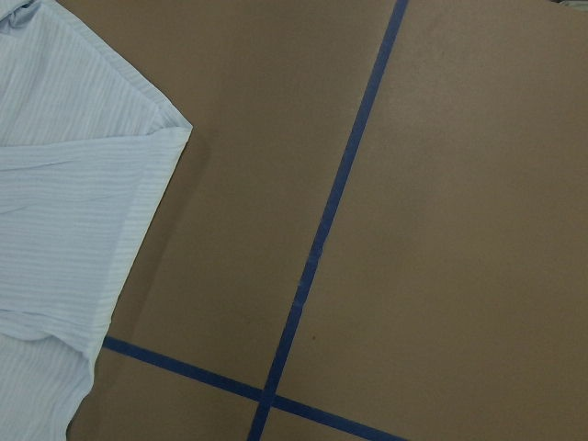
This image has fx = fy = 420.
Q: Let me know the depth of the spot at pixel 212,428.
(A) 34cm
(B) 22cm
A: A
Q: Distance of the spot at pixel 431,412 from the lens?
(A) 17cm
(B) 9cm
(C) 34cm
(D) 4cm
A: C
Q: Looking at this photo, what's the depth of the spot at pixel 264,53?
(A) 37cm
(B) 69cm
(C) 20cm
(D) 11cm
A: A
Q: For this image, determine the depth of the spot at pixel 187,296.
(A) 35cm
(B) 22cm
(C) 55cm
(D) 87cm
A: A
